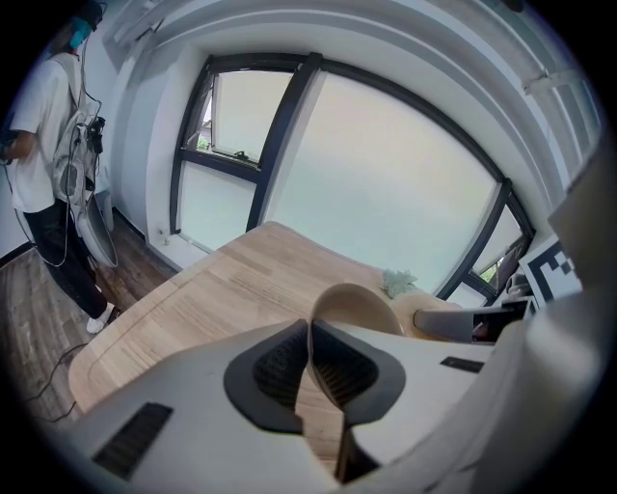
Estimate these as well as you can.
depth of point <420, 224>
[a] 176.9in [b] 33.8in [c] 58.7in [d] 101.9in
b
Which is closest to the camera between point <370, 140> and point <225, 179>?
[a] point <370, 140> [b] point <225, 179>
a
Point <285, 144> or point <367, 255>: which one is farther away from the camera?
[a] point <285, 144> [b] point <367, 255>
b
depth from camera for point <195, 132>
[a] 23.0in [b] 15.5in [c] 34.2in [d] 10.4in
c
